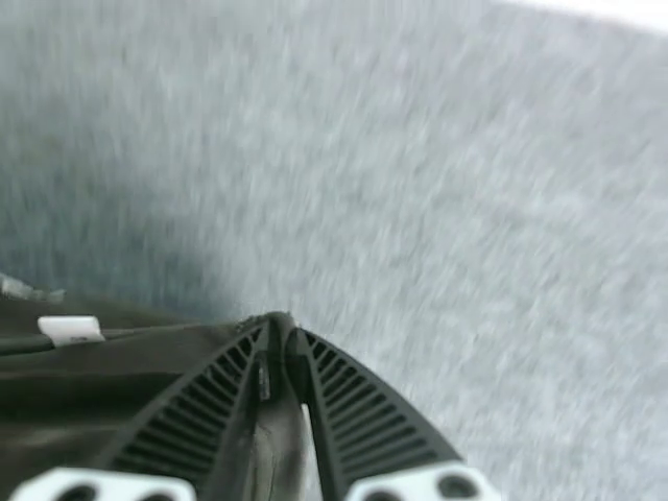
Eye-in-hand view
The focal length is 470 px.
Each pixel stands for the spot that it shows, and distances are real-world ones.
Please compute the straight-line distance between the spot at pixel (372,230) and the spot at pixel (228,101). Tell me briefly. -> Straight line: 0.124 meters.
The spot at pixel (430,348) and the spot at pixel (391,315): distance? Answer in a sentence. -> I get 0.031 meters.
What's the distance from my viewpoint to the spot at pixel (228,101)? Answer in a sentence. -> It's about 0.303 meters away.
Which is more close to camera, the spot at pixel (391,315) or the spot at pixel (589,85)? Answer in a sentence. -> I'd say the spot at pixel (391,315).
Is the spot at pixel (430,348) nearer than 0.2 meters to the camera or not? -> no
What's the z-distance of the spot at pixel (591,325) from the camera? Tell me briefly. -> 0.312 meters, roughly.
